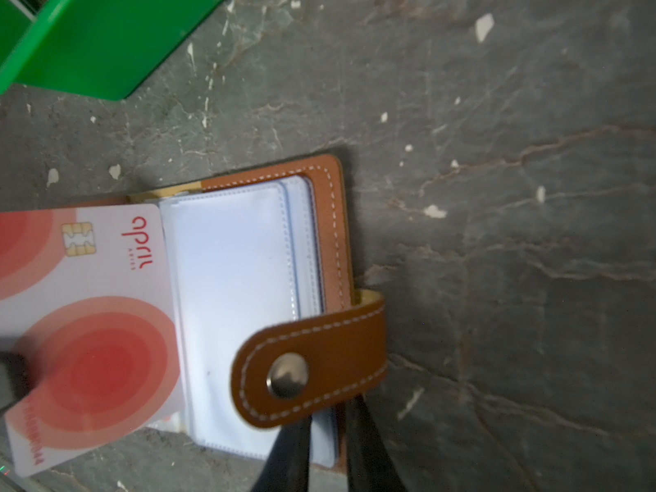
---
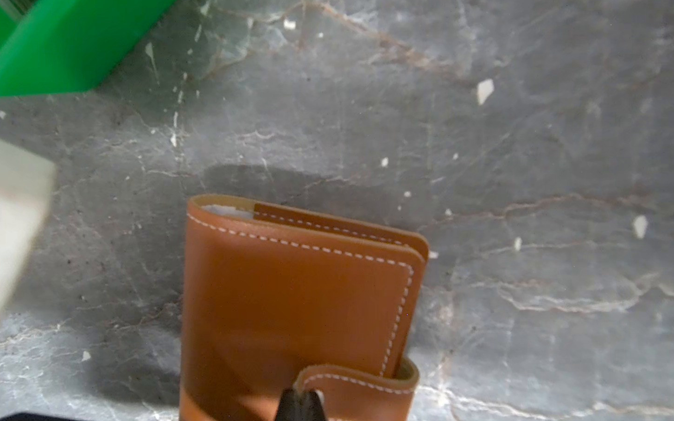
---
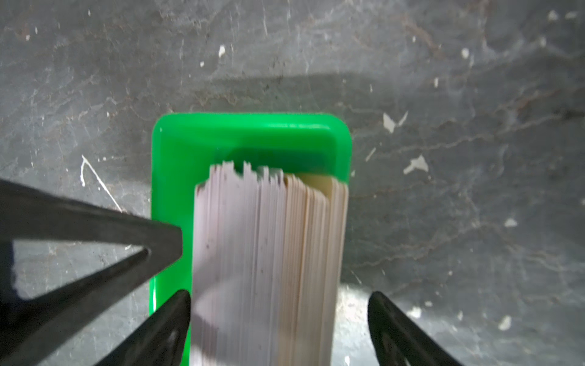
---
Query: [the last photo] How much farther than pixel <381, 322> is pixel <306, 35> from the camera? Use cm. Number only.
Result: 3.6
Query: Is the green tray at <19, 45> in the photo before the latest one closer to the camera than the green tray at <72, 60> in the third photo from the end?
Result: Yes.
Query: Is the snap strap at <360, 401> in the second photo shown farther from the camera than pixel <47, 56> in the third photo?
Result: No.
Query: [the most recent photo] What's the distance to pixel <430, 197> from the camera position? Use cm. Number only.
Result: 10.4
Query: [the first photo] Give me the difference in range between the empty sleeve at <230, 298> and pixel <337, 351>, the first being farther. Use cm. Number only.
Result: 3.2
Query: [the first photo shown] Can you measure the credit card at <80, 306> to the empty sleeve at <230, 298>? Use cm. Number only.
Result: 5.4
